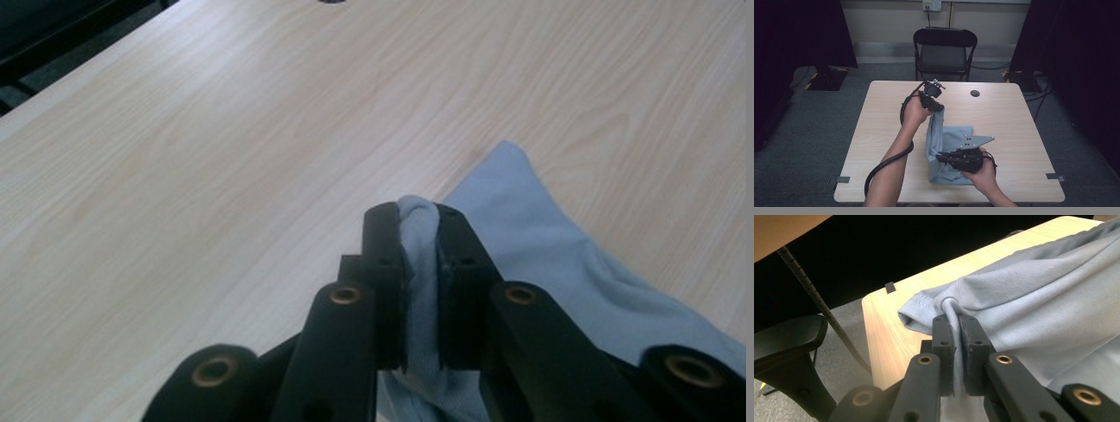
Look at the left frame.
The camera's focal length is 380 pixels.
**Question:** Looking at this photo, what's the depth of the cloth seen at (419, 231)?
A: 1.3 inches
B: 1.9 inches
C: 3.9 inches
D: 2.7 inches
**Answer:** C

**Question:** Depth to the spot at (642, 34), please.
A: 13.4 inches
B: 28.5 inches
C: 6.3 inches
**Answer:** A

**Question:** Would you say the spot at (358, 396) or the spot at (120, 317) is farther from the camera?
A: the spot at (120, 317)
B: the spot at (358, 396)
**Answer:** A

**Question:** The spot at (567, 71) or the spot at (553, 271): which one is nearer the camera?
A: the spot at (553, 271)
B: the spot at (567, 71)
**Answer:** A

**Question:** Distance between the spot at (642, 34) and the cloth seen at (419, 231) please
A: 14.6 inches
B: 22.5 inches
**Answer:** A

**Question:** How much distance separates the camera from the spot at (426, 166)?
A: 11.3 inches
B: 6.9 inches
**Answer:** A

**Question:** In the actual world, the spot at (426, 166) is how far from the spot at (315, 282)?
A: 4.6 inches
B: 2.6 inches
**Answer:** A

